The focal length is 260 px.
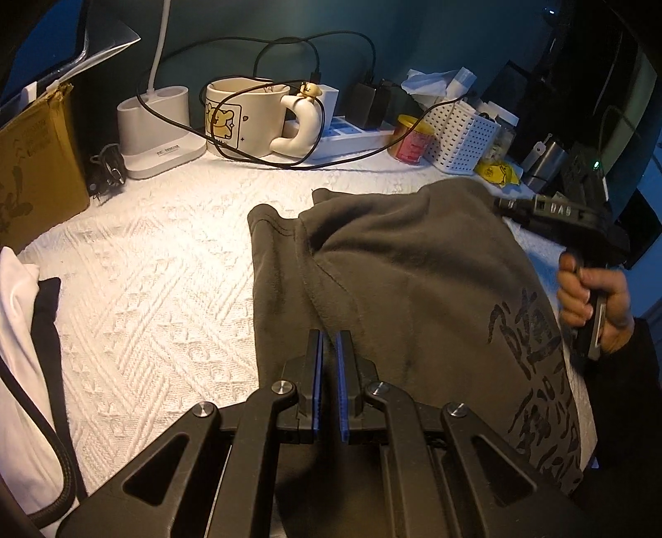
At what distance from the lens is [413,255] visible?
0.548ft

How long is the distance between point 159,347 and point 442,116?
0.436 m

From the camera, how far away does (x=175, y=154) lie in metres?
0.217

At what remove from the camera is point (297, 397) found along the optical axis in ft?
0.247

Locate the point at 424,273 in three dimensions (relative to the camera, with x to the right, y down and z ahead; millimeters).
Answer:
(64, 0, 163)

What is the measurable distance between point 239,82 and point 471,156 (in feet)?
1.182

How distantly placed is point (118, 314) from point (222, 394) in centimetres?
8.8

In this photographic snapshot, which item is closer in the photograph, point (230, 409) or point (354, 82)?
point (230, 409)

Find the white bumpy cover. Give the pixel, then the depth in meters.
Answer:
(166, 290), 0.143 meters

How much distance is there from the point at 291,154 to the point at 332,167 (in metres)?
0.050

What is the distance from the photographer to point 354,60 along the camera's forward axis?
243mm

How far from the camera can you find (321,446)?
0.334ft

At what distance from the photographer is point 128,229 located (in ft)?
0.522

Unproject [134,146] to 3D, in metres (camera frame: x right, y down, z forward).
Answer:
(-0.216, -0.140, 0.194)

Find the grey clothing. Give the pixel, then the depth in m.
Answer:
(406,290), 0.153 m

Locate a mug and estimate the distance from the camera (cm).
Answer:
[244, 120], 21.6 cm

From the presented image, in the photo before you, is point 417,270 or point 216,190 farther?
point 216,190

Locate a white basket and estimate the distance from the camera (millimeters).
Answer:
(464, 139), 301 millimeters

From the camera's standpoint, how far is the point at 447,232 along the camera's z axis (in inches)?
7.26

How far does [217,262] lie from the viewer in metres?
0.167

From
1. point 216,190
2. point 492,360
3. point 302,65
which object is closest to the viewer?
point 492,360

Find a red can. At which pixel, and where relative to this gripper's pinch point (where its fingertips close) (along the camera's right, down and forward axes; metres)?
(412,139), offset (0.115, -0.220, 0.173)
